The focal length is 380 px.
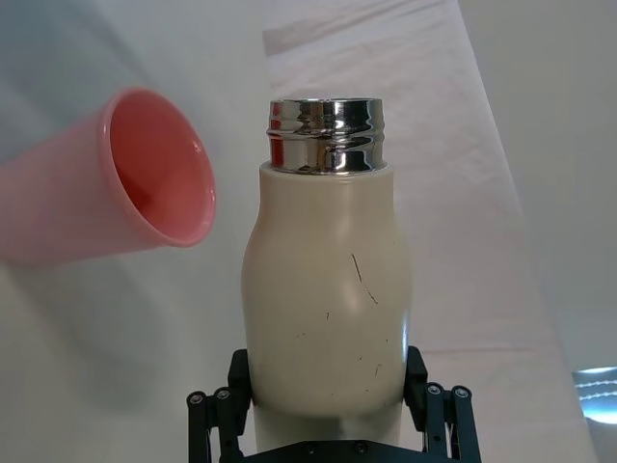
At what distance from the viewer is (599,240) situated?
695 mm

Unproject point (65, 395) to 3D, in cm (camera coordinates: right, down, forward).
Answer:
(-11.7, 7.8, 18.2)

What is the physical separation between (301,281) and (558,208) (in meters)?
0.775

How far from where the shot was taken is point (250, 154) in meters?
0.454

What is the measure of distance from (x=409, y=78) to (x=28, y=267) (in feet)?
1.905

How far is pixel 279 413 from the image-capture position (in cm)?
14.3

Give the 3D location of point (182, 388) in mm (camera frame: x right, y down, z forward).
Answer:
(-85, 106, 259)

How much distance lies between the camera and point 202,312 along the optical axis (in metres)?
0.300

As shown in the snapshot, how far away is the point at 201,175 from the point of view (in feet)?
0.622

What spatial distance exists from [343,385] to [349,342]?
0.018 metres

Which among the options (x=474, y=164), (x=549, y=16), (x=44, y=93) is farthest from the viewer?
(x=549, y=16)

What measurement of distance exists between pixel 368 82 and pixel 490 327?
41.9 centimetres

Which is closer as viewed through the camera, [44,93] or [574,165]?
[44,93]

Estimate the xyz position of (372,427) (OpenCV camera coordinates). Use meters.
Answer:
(0.025, 0.073, 0.143)

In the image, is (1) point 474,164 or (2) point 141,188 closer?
(2) point 141,188

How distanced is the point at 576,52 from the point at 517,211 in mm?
376

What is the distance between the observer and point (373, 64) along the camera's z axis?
0.626 metres

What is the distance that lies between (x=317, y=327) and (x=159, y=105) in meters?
0.119

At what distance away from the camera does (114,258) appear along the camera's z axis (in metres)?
0.228

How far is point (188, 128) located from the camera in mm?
182

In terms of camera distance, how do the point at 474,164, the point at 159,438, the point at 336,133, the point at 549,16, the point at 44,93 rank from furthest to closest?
the point at 549,16, the point at 474,164, the point at 159,438, the point at 44,93, the point at 336,133

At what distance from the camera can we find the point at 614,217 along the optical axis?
0.688 meters

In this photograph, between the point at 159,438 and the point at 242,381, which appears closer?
the point at 242,381
